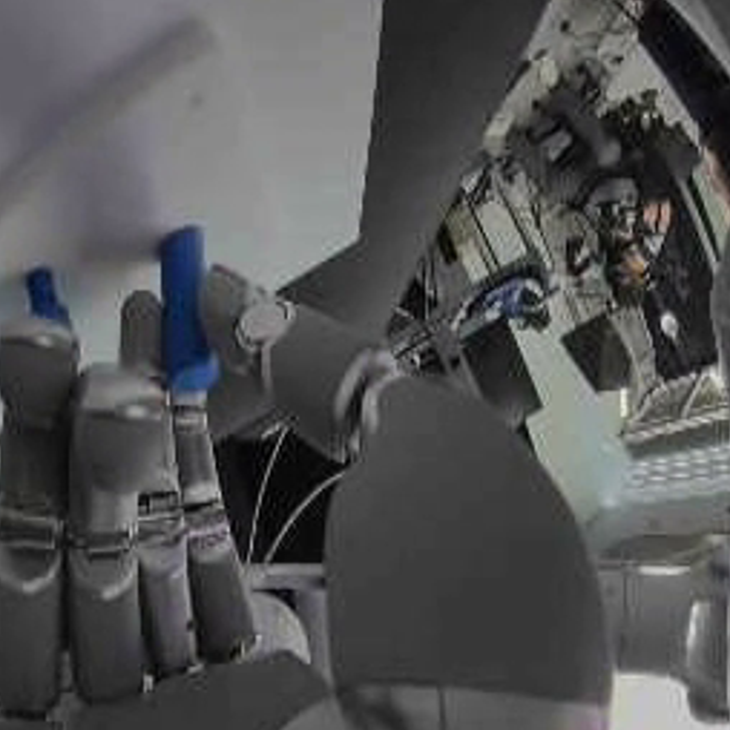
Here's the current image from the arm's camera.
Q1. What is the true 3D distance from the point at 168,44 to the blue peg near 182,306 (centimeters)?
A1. Approx. 6.2 cm.

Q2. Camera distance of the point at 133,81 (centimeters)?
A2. Approx. 7.2 cm.

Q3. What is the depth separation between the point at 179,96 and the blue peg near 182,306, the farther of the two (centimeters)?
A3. Approx. 2.6 cm.

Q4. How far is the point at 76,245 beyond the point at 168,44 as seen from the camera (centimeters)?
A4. Approx. 2.3 cm.

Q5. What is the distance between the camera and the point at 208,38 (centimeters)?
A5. Approx. 7.8 cm.

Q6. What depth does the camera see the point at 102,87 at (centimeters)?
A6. Approx. 6.7 cm.

